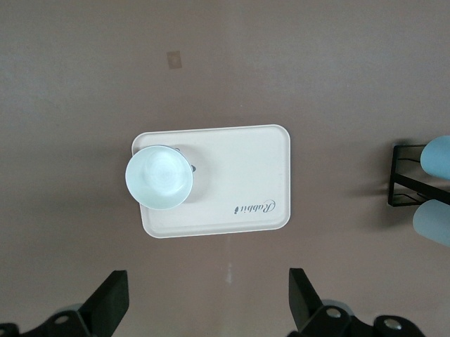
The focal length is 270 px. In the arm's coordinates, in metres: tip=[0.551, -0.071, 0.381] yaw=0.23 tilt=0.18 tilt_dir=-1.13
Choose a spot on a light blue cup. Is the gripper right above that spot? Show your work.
Light blue cup: at (158, 173)
Going straight down, the gripper lands at: (214, 152)
Error right in the image ≈ -0.108 m
Error up in the image ≈ -0.034 m
Image right, in the arm's axes = (cos(yaw), sin(yaw)) = (cos(0.23), sin(0.23)) = (0.974, 0.228)
Image up, in the arm's axes = (-sin(yaw), cos(yaw)) = (-0.228, 0.974)
Move = error right × image right + error up × image up = -0.108 × (0.974, 0.228) + (-0.034) × (-0.228, 0.974) = (-0.097, -0.058) m
New position = tip + move = (0.551, -0.071) + (-0.097, -0.058) = (0.454, -0.129) m
Distance to move = √((-0.097)² + (-0.058)²) = 0.113 m
Lined up (within 0.02 m)? 0.113 ≥ 0.02, so no
